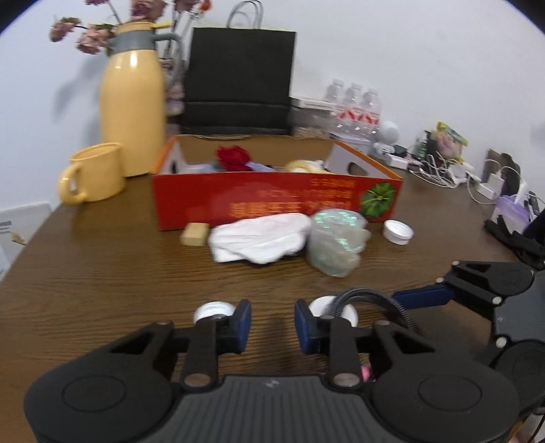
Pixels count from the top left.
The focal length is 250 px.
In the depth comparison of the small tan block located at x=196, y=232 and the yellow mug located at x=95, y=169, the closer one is the small tan block.
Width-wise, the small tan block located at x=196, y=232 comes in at 29 mm.
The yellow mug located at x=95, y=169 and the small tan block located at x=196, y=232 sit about 223 mm from each other.
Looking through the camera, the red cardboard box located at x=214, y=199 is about 273 mm away.
